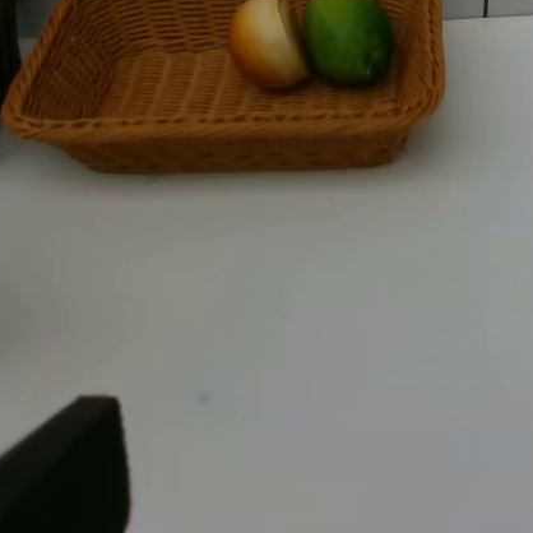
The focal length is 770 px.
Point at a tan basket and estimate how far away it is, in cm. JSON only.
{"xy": [130, 83], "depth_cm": 58.4}
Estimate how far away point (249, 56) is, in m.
0.53
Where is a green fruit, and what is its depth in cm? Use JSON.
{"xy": [348, 29], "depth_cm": 52.2}
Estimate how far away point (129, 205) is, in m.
0.51
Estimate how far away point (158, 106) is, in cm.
56.3
